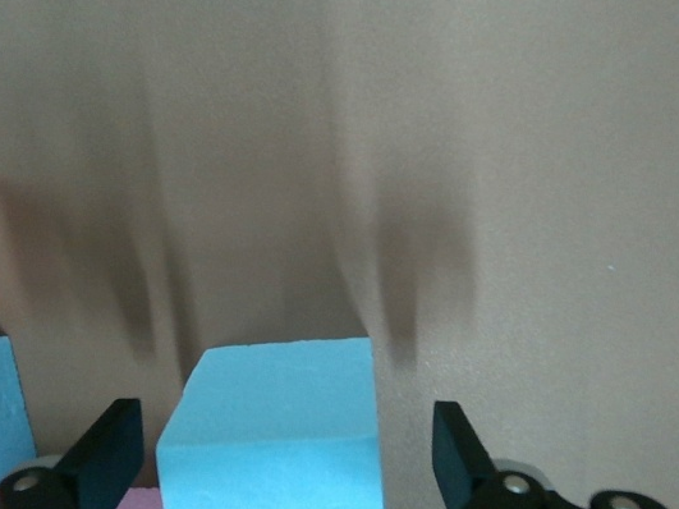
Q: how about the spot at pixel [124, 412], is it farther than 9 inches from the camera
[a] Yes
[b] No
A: [b]
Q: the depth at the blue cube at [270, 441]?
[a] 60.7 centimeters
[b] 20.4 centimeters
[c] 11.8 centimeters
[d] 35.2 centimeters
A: [c]
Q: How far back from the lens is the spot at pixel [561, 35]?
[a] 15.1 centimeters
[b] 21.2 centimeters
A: [a]
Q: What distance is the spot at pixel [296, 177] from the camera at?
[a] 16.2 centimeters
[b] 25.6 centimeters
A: [a]
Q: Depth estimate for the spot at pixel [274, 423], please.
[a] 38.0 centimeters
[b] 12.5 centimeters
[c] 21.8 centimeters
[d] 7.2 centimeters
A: [b]
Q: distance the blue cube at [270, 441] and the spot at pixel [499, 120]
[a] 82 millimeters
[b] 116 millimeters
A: [b]
